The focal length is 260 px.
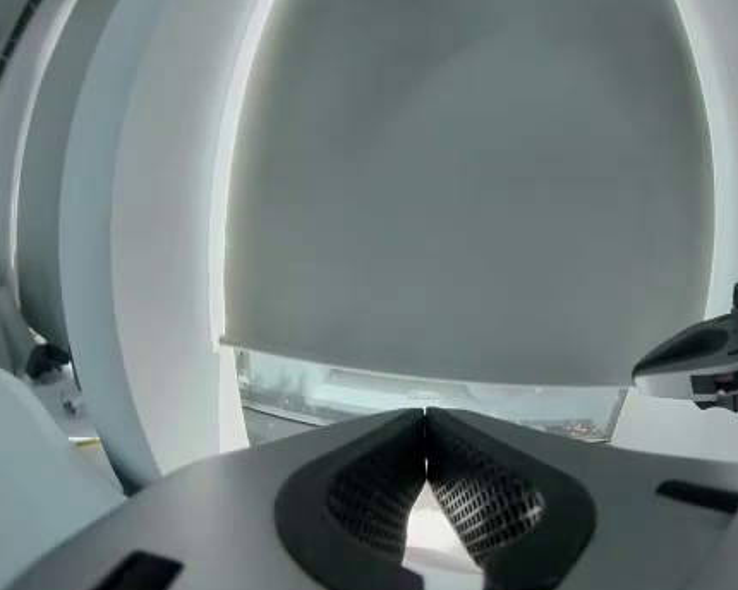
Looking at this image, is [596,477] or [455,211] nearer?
[596,477]

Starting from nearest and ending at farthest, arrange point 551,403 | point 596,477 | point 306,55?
point 596,477
point 306,55
point 551,403

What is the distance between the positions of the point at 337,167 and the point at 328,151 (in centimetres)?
2.6

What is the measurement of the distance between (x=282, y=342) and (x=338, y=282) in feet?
0.436

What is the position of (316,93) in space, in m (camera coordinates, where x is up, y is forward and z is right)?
(0.283, 0.316, -0.086)

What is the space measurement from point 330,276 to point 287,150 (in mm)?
192

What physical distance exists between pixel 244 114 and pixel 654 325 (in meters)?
0.713

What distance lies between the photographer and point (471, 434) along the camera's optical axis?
8.1cm

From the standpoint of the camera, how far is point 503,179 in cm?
27.5

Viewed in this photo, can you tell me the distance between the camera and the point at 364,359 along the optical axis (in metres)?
0.362

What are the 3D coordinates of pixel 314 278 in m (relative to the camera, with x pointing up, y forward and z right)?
(0.022, 0.363, -0.075)

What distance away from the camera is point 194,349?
0.381 m

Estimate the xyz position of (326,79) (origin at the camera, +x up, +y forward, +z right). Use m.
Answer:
(0.304, 0.309, -0.073)

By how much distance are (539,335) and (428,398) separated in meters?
0.443

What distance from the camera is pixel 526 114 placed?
0.250 meters

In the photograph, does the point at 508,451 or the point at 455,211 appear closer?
the point at 508,451

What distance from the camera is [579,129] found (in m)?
0.233

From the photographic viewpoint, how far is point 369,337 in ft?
1.168

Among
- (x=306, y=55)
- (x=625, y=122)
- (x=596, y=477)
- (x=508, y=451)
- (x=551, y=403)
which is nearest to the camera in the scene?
(x=596, y=477)

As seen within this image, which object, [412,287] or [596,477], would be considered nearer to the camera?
[596,477]

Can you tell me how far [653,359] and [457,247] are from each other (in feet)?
0.828

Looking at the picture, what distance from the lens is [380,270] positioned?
1.105 ft

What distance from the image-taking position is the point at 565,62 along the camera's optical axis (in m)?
0.215
